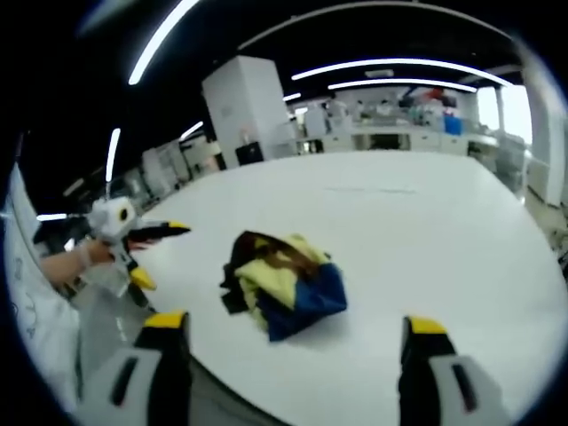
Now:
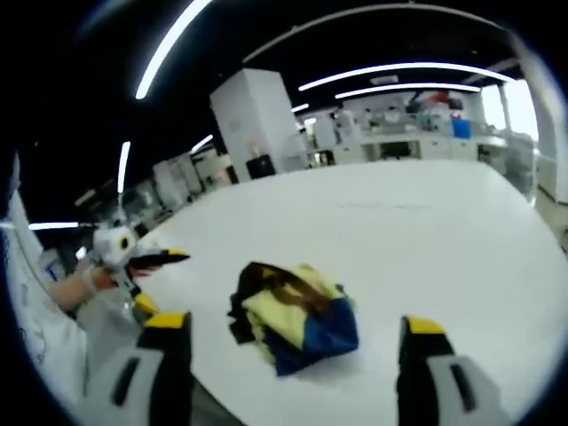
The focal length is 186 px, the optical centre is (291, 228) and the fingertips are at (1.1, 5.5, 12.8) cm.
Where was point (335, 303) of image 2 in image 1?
[323, 268]
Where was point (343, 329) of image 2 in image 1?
[333, 292]
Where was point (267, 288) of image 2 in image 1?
[259, 257]
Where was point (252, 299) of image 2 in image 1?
[245, 267]
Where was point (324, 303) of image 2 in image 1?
[313, 267]
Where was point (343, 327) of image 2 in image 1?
[333, 290]
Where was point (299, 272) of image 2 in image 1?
[290, 241]
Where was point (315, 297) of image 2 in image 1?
[305, 263]
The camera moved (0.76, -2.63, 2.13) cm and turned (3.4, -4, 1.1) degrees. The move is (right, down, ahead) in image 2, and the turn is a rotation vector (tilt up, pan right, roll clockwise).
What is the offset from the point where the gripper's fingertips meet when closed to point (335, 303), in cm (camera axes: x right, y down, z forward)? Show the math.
Same point in image 1: (323, 268)
Lens distortion: too large to triangulate
Depth ≈ 21.1 cm
Right of the camera ≈ 5.3 cm
Down from the camera ≈ 9.2 cm
From the fingertips = (right, down, depth) - fingertips = (5.3, 9.2, 21.1) - (1.1, 5.5, 12.8) = (4.2, 3.7, 8.3) cm
Between the fingers? no
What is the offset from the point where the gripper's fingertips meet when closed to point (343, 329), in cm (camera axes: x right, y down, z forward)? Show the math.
Same point in image 1: (333, 292)
Lens distortion: too large to triangulate
Depth ≈ 17.9 cm
Right of the camera ≈ 5.8 cm
Down from the camera ≈ 11.2 cm
From the fingertips = (right, down, depth) - fingertips = (5.8, 11.2, 17.9) - (1.1, 5.5, 12.8) = (4.7, 5.7, 5.1) cm
Between the fingers? no
